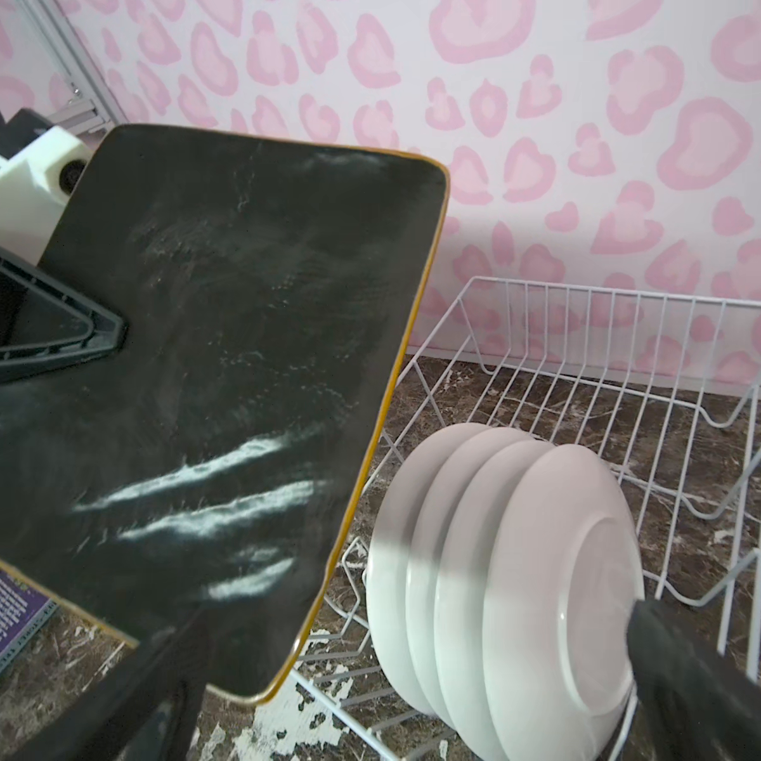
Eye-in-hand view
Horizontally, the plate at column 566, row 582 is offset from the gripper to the right.
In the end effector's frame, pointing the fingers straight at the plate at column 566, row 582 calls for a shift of 0.090 m to the right and 0.124 m down.
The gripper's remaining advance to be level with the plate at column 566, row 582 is 0.111 m.
